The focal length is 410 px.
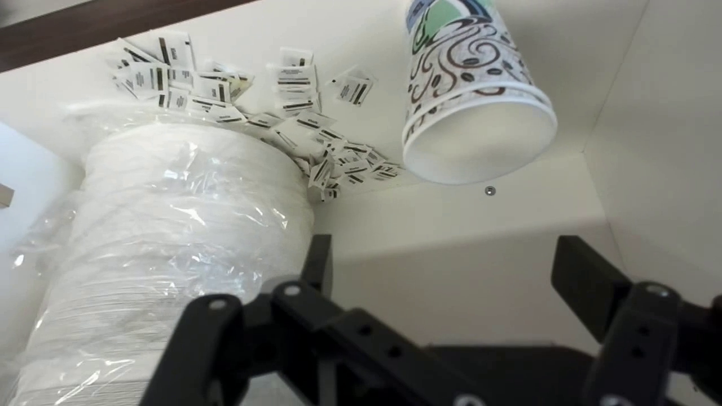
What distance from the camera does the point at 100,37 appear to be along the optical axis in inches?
12.24

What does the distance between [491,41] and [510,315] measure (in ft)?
1.072

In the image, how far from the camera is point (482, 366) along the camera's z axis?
0.088 metres

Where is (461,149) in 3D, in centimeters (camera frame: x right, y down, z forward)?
(5.8, -3.3, 24.5)

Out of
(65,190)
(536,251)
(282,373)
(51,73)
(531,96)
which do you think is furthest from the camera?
(536,251)

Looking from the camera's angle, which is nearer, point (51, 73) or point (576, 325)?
point (51, 73)

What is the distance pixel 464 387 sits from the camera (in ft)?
0.237

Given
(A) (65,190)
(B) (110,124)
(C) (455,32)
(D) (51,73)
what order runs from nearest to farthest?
1. (C) (455,32)
2. (D) (51,73)
3. (B) (110,124)
4. (A) (65,190)

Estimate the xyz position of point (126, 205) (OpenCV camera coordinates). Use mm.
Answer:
(-194, 1, 337)

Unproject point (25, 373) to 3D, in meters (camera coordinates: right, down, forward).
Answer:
(-0.230, 0.115, 0.282)

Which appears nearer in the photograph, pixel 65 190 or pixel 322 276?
pixel 322 276

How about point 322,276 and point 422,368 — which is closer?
point 422,368

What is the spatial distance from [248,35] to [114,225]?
0.600ft

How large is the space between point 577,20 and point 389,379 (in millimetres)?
341

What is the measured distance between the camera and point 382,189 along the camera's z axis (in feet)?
1.774

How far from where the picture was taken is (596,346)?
43.2cm

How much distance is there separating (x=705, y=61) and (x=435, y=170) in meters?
0.190

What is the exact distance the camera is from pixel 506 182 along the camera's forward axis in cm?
51.6

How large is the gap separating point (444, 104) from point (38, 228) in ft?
1.231

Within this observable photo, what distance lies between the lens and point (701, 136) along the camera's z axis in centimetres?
28.6

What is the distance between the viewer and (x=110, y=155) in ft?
1.219

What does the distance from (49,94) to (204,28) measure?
0.158 meters

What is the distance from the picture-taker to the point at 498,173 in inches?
10.54
